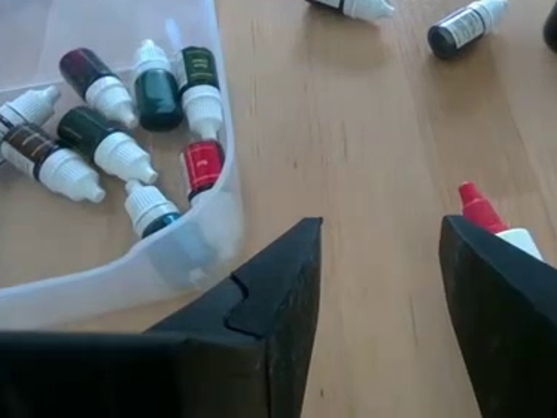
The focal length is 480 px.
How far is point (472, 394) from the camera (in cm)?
17.3
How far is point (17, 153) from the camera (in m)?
0.198
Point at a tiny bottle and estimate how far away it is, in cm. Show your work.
Pixel: (33, 152)
Opposite edges: (42, 184), (67, 149)
Span in the image = sqrt((67 - 42)^2 + (184 - 149)^2) = 43 px
Actual span: about 1.7 cm
Depth = focal length * actual span / span in the image = 480 * 1.7 / 43 = 19.0 cm
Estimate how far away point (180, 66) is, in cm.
22.2
